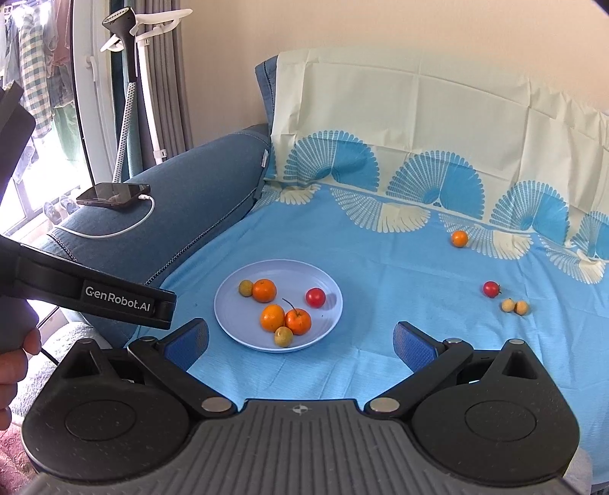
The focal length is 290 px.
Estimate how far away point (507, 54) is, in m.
0.480
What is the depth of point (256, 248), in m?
0.575
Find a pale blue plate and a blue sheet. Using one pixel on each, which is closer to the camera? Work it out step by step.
Pale blue plate: at (228, 305), depth ≈ 43.8 cm
Blue sheet: at (381, 274), depth ≈ 51.2 cm
Depths: 43.8 < 51.2
Closer: pale blue plate
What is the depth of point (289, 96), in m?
0.700
